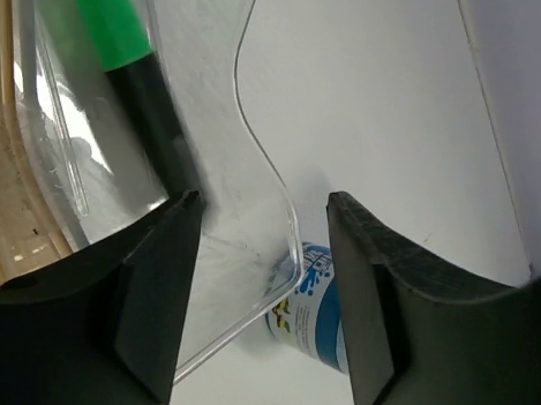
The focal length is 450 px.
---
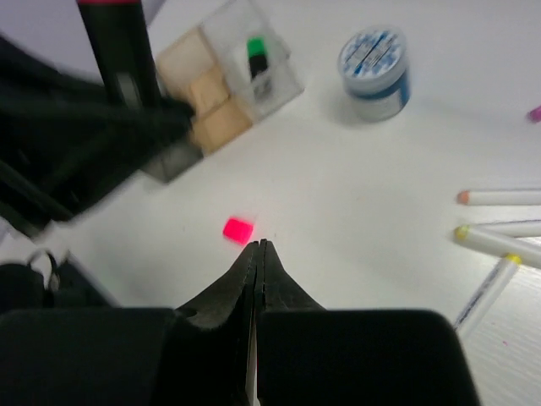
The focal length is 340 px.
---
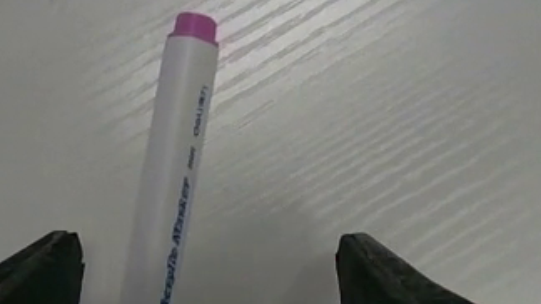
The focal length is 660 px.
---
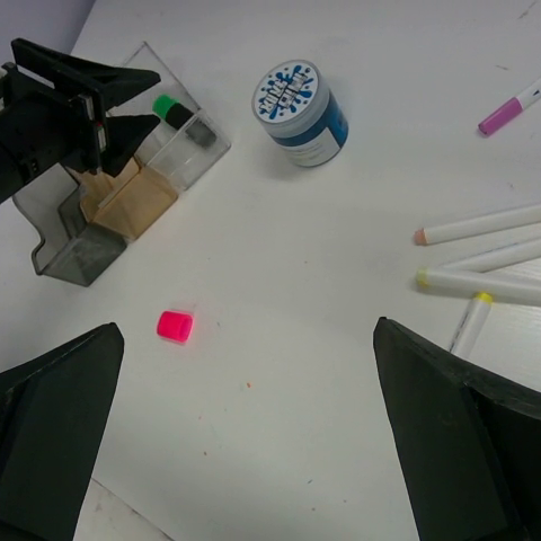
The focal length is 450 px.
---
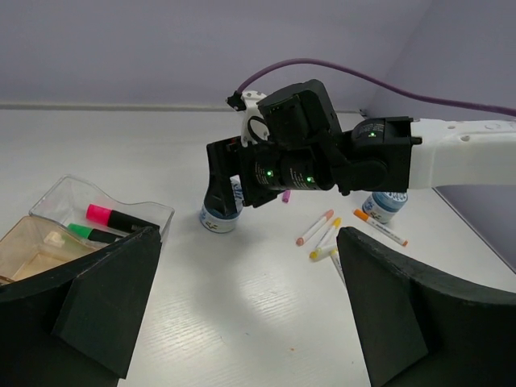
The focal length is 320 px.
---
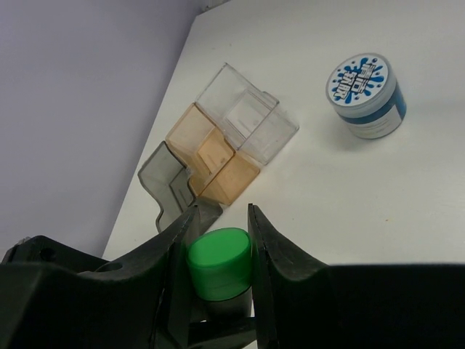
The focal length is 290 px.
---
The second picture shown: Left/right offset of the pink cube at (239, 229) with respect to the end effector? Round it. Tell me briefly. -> Around 3 cm to the left.
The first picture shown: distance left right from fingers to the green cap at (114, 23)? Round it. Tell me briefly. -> Roughly 5 cm to the left.
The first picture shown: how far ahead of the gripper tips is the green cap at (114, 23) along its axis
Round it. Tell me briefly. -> 6 cm or so.
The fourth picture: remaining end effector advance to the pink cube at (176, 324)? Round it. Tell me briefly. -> Approximately 15 cm.
